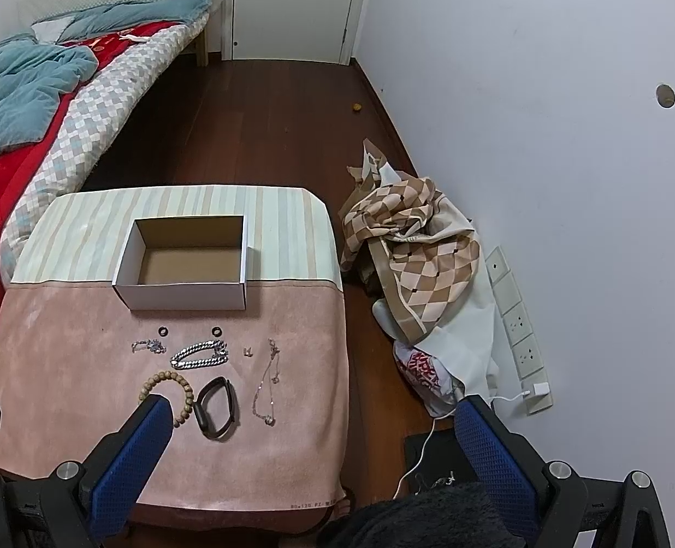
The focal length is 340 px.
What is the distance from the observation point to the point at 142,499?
0.289m

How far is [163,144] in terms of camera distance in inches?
52.86

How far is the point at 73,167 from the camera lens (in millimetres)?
590

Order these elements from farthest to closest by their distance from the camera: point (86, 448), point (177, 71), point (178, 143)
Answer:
point (177, 71)
point (178, 143)
point (86, 448)

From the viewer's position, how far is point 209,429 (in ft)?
1.192

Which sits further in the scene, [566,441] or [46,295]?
[566,441]

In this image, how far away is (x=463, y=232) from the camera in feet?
2.808

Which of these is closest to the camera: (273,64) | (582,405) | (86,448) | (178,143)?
(86,448)

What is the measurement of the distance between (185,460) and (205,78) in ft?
7.265

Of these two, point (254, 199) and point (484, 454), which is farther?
point (254, 199)

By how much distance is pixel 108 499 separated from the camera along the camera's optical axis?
5.5 cm

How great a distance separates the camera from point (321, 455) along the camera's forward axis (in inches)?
14.79

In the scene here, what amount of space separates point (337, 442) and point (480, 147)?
91.0 centimetres

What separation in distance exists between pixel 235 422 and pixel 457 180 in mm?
1007

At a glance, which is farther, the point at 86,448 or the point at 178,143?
the point at 178,143

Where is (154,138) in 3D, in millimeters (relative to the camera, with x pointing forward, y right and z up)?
(1360, -864, 677)

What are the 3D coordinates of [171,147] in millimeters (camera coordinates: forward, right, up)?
(1337, -745, 600)

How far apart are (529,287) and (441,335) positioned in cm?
26.0

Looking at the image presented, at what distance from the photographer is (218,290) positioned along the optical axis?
0.418 metres

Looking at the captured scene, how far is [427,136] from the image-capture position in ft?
4.145

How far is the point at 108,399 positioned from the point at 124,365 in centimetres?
5.3

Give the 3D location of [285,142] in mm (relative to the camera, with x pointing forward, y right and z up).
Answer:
(1476, -231, 618)

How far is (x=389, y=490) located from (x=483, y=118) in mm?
1085
